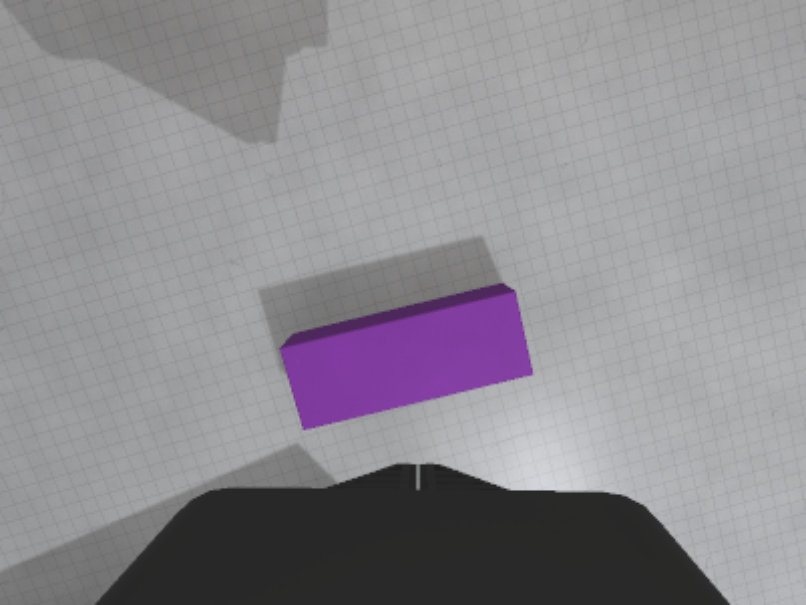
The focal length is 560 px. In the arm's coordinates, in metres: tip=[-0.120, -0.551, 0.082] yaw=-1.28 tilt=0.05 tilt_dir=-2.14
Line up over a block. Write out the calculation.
Block: at (407, 354)
Going straight down, the gripper lands at: (411, 374)
Gap right in the picture ≈ -0.002 m
Gap up in the picture ≈ 0.010 m
Picture right, in the arm's axes = (cos(yaw), sin(yaw)) = (cos(-1.28), sin(-1.28)) = (0.287, -0.958)
Picture up, in the arm's axes = (-sin(yaw), cos(yaw)) = (0.958, 0.287)
Move = gap right × picture right + gap up × picture up = -0.002 × (0.287, -0.958) + 0.010 × (0.958, 0.287) = (0.009, 0.005) m
Target = tip + move = (-0.120, -0.551) + (0.009, 0.005) = (-0.111, -0.546) m
Distance to move = √(0.009² + 0.005²) = 0.010 m
Lined up already (within 0.02 m)? 0.010 < 0.02, so yes
